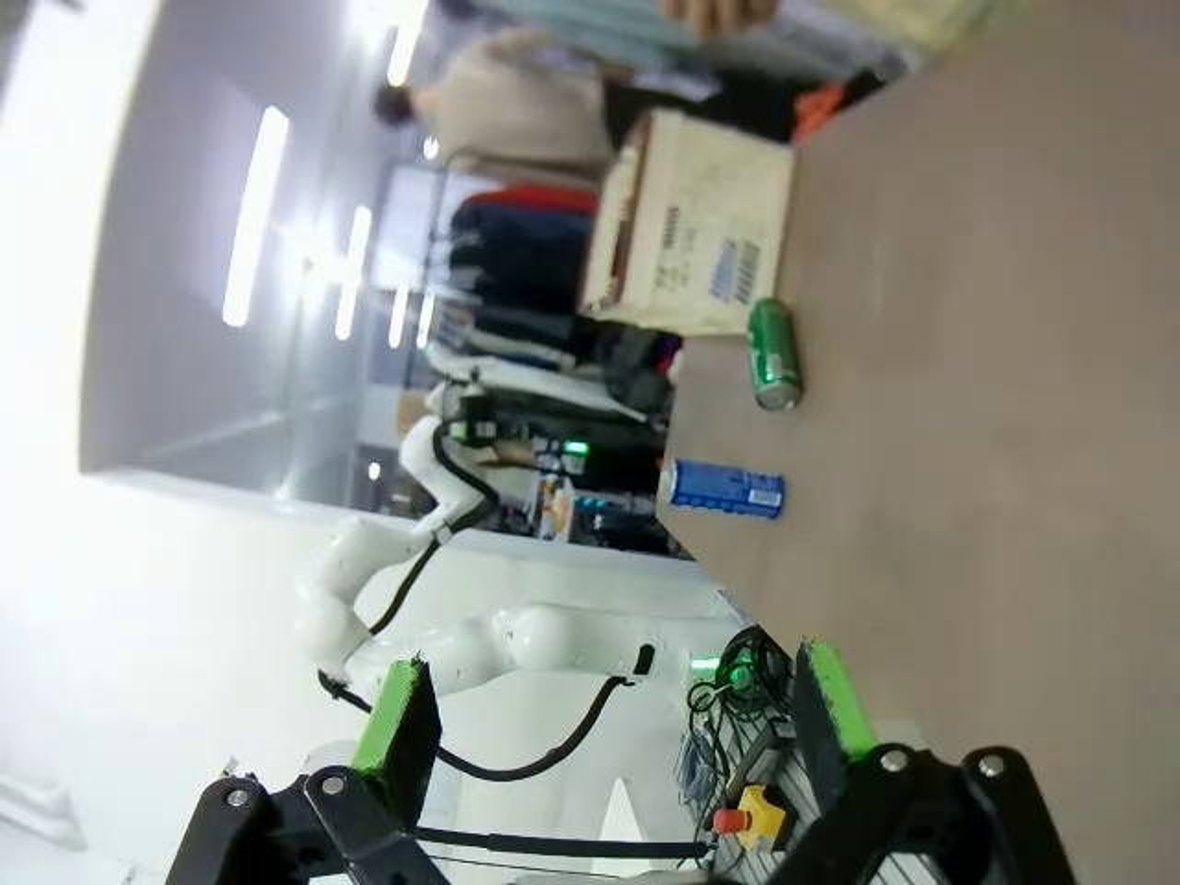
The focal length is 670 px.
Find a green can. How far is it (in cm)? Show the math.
Pixel: (777, 373)
Opposite edges: (751, 357), (797, 350)
Size in pixels = sqrt((797 - 751)^2 + (357 - 350)^2) = 47 px
Actual size: about 5.2 cm
Distance = focal length * actual size / size in pixels = 670 * 5.2 / 47 = 74.1 cm
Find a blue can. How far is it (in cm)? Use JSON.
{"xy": [690, 483], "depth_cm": 68.9}
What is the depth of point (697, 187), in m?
0.778
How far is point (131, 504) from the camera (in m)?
1.674
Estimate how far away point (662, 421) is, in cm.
204.8
